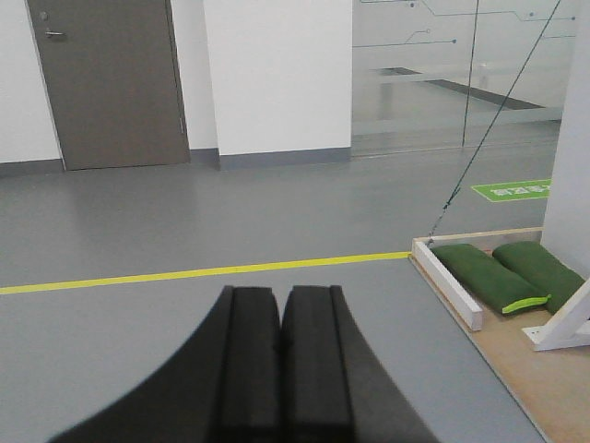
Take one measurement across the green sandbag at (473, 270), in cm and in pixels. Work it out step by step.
True span ≈ 40.5 cm
Opposite edges: (437, 247), (530, 307)
Span in the image = sqrt((530 - 437)^2 + (307 - 247)^2) = 111 px
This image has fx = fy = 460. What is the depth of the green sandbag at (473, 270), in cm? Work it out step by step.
Depth = focal length * true span / span in the image = 460 * 40.5 / 111 = 167.8 cm
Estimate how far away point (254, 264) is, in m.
1.950
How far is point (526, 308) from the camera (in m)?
1.552
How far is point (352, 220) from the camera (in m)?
2.320
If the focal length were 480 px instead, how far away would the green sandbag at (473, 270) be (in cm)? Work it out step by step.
Depth = focal length * true span / span in the image = 480 * 40.5 / 111 = 175.1 cm
